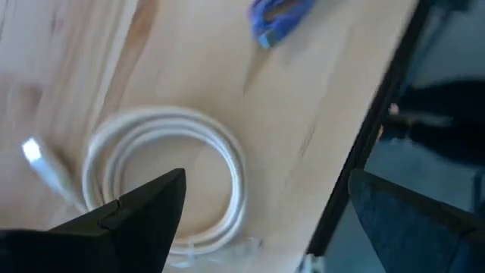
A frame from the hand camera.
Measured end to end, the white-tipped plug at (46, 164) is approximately three inches.
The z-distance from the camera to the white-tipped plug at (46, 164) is seven inches.
